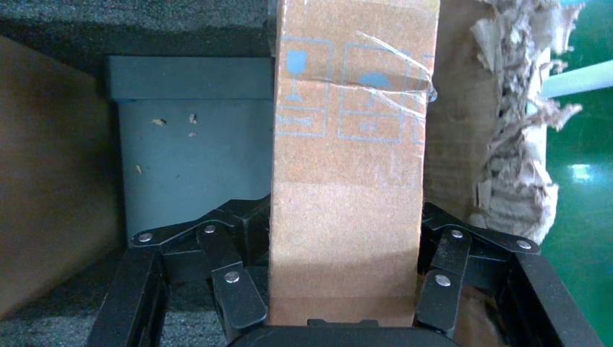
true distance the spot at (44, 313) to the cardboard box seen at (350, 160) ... 27cm
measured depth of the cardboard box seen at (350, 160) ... 11cm
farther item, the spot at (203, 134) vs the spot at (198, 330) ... the spot at (203, 134)
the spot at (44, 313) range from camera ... 24cm
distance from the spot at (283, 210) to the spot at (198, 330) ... 19cm
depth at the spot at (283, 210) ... 11cm
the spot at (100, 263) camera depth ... 33cm
